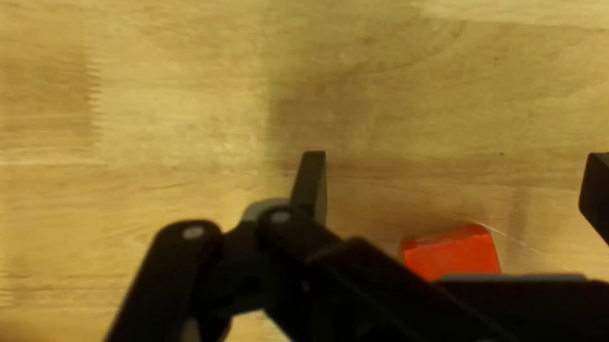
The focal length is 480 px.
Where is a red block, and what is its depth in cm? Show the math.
Pixel: (450, 252)
Edge pixels: (402, 257), (495, 248)
Size in pixels = √((495 - 402)² + (257 - 248)²) = 93 px
Real size ≈ 4.1 cm
Depth = focal length × real size / size in pixels = 480 × 4.1 / 93 = 21.2 cm
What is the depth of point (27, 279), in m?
0.229
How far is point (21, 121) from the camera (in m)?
0.214
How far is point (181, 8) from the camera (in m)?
0.206
